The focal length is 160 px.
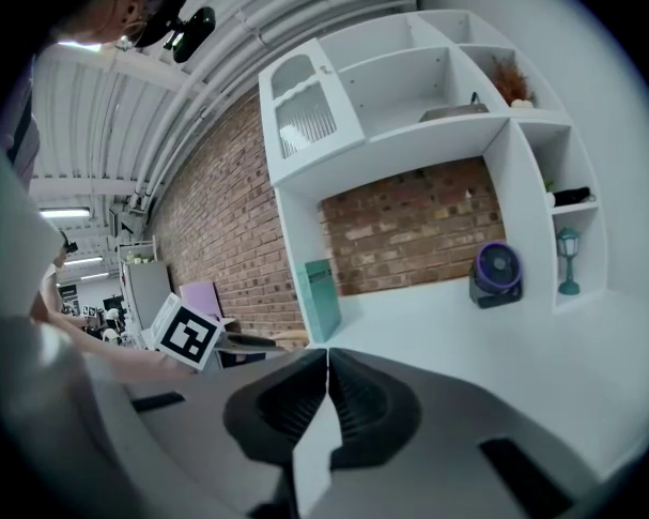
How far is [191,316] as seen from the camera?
6.00 inches

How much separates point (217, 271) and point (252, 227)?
537 millimetres

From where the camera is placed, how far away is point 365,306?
0.614 metres

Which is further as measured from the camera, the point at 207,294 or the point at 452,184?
the point at 207,294

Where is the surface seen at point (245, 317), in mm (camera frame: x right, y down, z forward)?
(-569, 408, 1049)

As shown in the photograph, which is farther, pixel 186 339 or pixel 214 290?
pixel 214 290

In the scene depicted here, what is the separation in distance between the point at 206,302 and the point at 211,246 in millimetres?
442

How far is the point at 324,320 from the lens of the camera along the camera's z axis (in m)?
0.483

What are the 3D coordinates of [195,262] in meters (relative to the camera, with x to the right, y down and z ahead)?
(-1.242, 0.018, 1.316)

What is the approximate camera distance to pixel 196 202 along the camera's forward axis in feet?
4.065

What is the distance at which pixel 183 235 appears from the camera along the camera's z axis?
140.6 centimetres

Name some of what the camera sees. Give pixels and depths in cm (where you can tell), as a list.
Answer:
- small lamp (569,259)
- teal book (323,298): 50.4 cm
- small purple fan (498,274)

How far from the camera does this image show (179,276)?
156.0 centimetres

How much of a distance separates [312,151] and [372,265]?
48.5 cm

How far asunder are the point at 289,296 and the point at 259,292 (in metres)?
0.234

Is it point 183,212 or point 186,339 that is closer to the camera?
point 186,339

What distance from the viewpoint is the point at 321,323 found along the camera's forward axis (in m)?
0.463

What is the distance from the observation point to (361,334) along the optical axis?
0.452 metres
